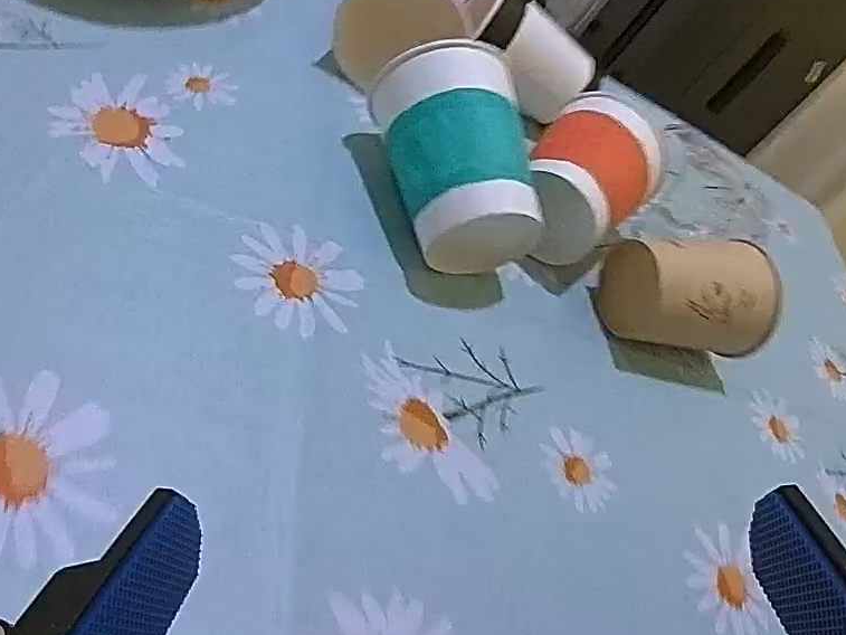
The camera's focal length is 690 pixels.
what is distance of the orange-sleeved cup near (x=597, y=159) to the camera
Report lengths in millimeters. 345
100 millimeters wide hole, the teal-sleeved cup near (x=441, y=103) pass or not yep
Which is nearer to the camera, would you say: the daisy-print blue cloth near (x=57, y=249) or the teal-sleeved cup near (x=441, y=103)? daisy-print blue cloth
